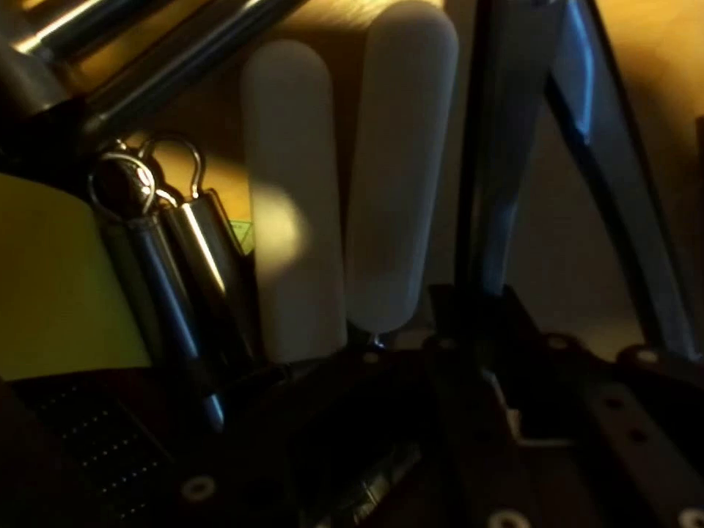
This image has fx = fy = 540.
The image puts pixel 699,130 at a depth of 18.3 cm.
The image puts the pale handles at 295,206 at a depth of 17.4 cm.
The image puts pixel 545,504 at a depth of 8.1 cm.
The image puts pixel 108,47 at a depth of 17.2 cm.
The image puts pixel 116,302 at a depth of 17.2 cm.
